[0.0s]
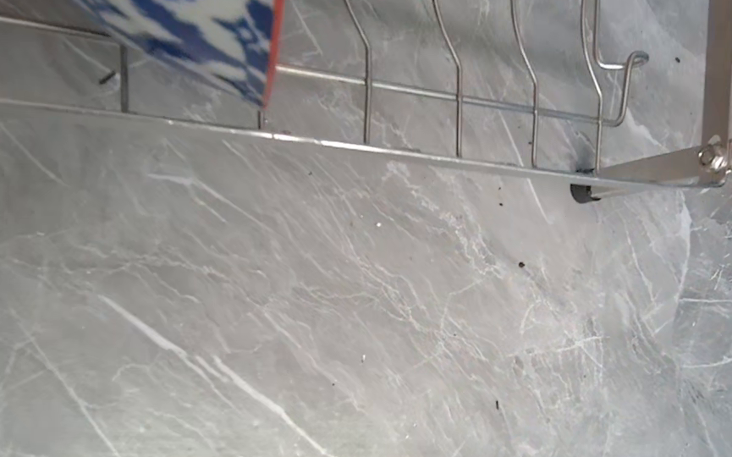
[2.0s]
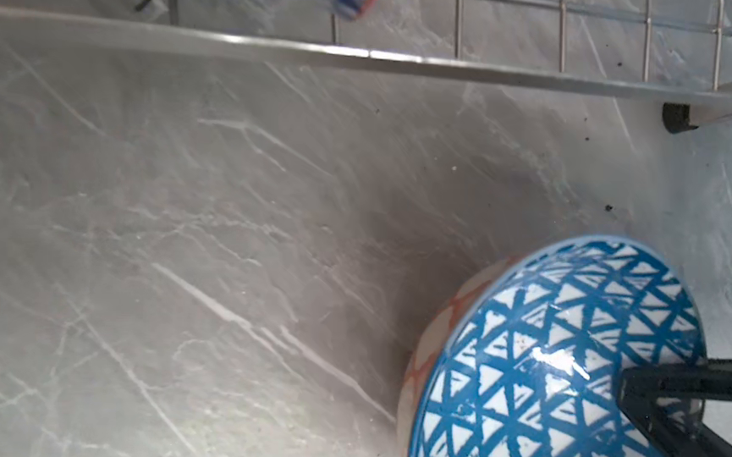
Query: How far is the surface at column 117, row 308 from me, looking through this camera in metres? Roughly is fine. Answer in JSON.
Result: {"value_m": 0.17}
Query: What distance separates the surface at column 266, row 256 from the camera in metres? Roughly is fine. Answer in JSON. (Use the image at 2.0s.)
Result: {"value_m": 0.19}
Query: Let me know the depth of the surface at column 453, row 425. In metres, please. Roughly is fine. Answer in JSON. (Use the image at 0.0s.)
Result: {"value_m": 0.25}
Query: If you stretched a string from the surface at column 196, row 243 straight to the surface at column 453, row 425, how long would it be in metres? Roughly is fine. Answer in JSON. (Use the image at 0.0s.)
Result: {"value_m": 0.13}
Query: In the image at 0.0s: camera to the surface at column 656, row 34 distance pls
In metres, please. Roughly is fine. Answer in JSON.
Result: {"value_m": 0.31}
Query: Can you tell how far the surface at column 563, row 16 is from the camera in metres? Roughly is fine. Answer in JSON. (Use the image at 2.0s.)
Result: {"value_m": 0.22}
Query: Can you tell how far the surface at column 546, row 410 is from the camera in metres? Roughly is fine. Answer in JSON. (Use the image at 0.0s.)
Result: {"value_m": 0.28}
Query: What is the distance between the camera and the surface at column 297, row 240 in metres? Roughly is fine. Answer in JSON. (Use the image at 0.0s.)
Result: {"value_m": 0.23}
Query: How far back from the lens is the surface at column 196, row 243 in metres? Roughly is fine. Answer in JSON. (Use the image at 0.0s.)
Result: {"value_m": 0.22}
